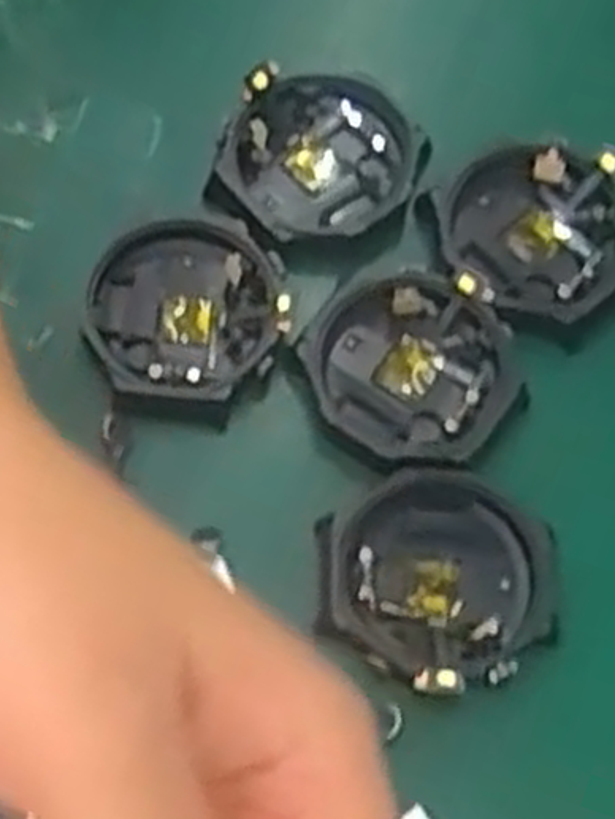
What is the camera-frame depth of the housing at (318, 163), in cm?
31.3
